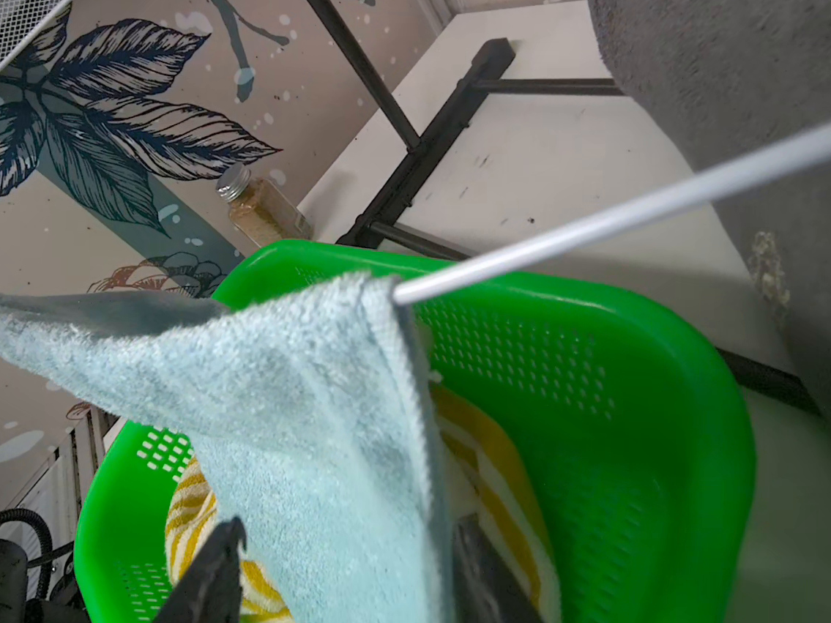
> Which direction in the image should the basket at (604,383) move to be in line with the gripper? Say right or left.
left
> In the picture, is the light blue towel at (291,383) further left or further right than the yellow-striped towel at (487,481)?
left
> Using the yellow-striped towel at (487,481) as the baseline, is the light blue towel at (291,383) farther from the camera or closer to it?
closer
> Is the gripper's fingertip position short of the basket at (604,383) after moving 30 centimeters forward? Reply YES or NO.
NO
> If the gripper has to avoid the light blue towel at (291,383), which way should it move vertically in the image, up or down?
down
> Image-space vertical direction of the yellow-striped towel at (487,481) relative to the light blue towel at (291,383): up or down?
down
